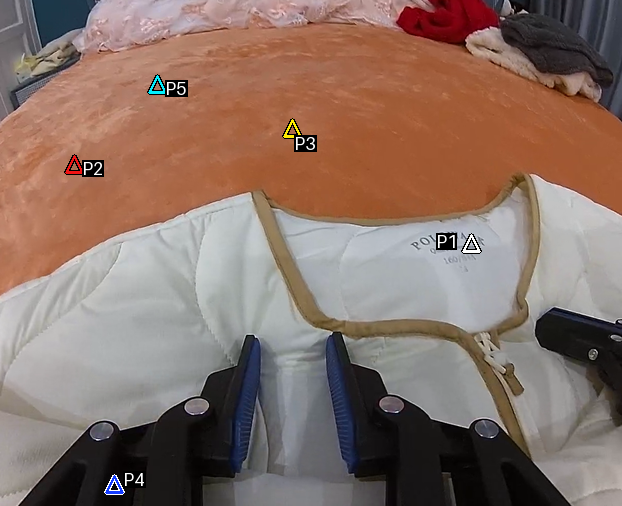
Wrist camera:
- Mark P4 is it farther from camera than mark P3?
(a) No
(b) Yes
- (a) No
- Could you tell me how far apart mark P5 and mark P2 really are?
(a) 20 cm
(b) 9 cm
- (a) 20 cm
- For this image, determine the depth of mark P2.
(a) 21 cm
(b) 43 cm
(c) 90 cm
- (a) 21 cm
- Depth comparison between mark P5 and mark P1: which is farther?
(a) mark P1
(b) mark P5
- (b) mark P5
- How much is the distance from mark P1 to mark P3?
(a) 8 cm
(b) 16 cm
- (b) 16 cm
